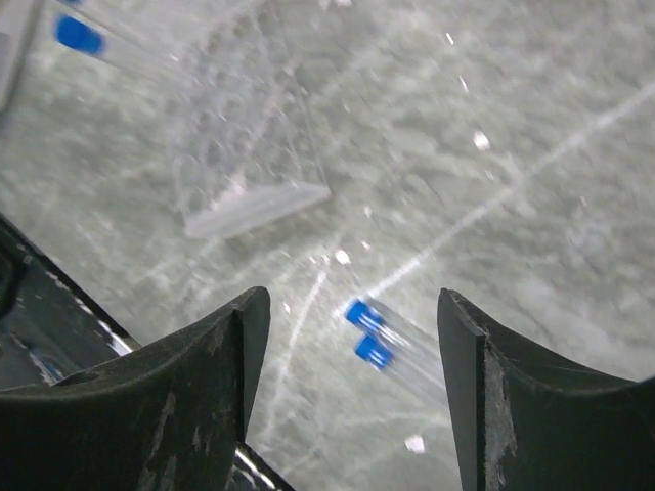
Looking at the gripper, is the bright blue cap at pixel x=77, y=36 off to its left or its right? Left
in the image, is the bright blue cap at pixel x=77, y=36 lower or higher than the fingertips Higher
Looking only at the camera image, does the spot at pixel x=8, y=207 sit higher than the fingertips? Yes
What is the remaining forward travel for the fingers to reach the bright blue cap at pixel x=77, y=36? ~11.8 centimetres
